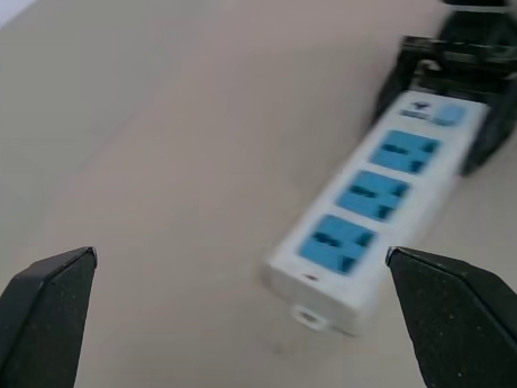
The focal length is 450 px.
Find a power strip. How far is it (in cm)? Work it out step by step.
Location: (384, 197)
Opposite edges: (336, 176), (421, 232)
Apparent span = √((421 − 336)² + (232 − 176)²) = 102 px
True span ≈ 6.0 cm
Depth = focal length × true span / apparent span = 450 × 6.0 / 102 = 26.5 cm
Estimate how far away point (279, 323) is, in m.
0.266
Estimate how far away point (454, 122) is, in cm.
28.1
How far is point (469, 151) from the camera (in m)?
0.278
